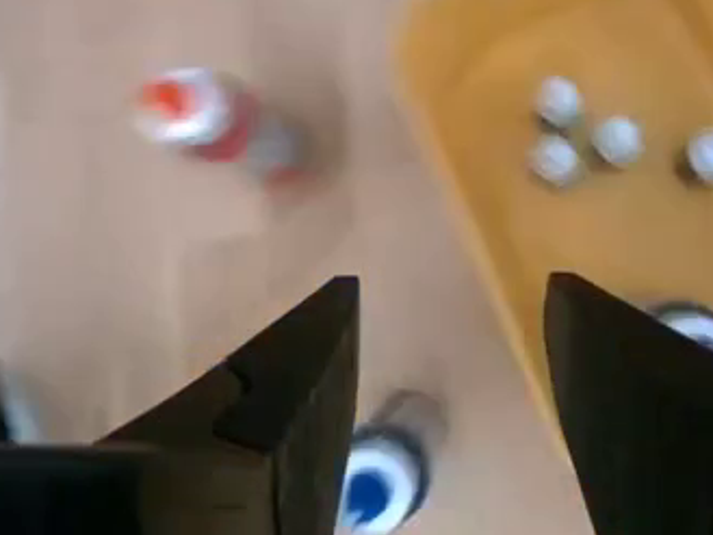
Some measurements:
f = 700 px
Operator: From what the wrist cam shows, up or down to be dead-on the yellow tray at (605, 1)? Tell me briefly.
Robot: Should be up.
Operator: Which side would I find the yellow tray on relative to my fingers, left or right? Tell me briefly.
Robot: Right!
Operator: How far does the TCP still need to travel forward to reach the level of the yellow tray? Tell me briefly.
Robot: It's 242 millimeters.
